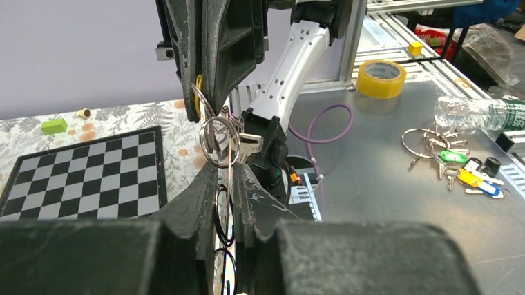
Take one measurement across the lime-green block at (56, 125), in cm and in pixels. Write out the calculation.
Actual size: about 6.1 cm
Edge pixels: (41, 129), (66, 124)
Size in pixels = sqrt((66 - 41)^2 + (129 - 124)^2) = 25 px
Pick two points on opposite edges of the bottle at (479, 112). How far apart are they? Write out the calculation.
Actual size: about 5.7 cm
Edge pixels: (479, 128), (480, 99)
Size in pixels = sqrt((480 - 479)^2 + (128 - 99)^2) = 29 px
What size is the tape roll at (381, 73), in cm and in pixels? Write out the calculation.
Actual size: about 10.1 cm
Edge pixels: (358, 75), (402, 83)
Size in pixels = sqrt((402 - 358)^2 + (83 - 75)^2) = 45 px
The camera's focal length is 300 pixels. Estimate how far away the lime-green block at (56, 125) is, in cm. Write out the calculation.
Depth = focal length * actual size / size in pixels = 300 * 6.1 / 25 = 73.2 cm
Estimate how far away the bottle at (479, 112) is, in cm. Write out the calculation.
Depth = focal length * actual size / size in pixels = 300 * 5.7 / 29 = 59.0 cm
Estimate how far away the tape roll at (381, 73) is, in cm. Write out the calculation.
Depth = focal length * actual size / size in pixels = 300 * 10.1 / 45 = 67.3 cm
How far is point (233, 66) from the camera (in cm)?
18.7
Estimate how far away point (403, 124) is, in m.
0.64
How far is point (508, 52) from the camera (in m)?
1.85
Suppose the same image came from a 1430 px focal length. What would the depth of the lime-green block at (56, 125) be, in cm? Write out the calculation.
Depth = focal length * actual size / size in pixels = 1430 * 6.1 / 25 = 348.9 cm
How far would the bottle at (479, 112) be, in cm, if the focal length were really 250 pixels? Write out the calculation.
Depth = focal length * actual size / size in pixels = 250 * 5.7 / 29 = 49.1 cm
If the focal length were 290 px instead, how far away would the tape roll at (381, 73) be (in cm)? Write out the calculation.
Depth = focal length * actual size / size in pixels = 290 * 10.1 / 45 = 65.1 cm
